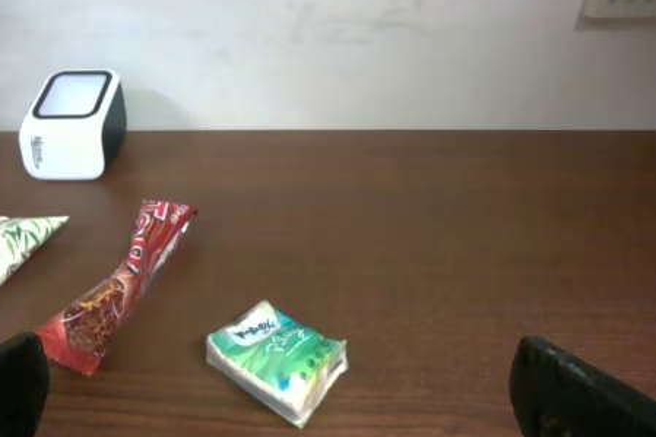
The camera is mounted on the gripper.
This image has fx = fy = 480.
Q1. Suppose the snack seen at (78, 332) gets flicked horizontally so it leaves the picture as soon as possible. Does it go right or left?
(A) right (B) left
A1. B

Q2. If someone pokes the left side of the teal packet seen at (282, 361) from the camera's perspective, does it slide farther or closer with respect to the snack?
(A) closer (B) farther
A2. B

